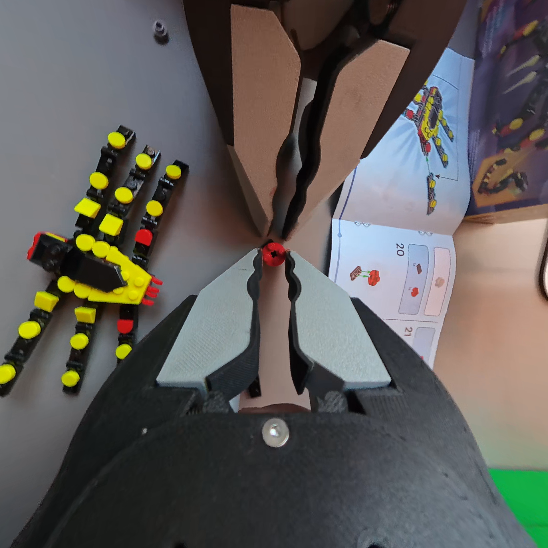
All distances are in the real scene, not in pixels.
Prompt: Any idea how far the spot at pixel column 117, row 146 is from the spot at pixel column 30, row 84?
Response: 58 mm

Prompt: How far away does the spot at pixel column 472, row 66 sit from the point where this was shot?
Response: 175 mm

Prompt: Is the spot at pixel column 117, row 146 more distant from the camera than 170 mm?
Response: No

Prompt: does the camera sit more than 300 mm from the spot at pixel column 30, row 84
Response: No

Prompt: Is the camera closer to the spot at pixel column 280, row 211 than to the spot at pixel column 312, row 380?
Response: No

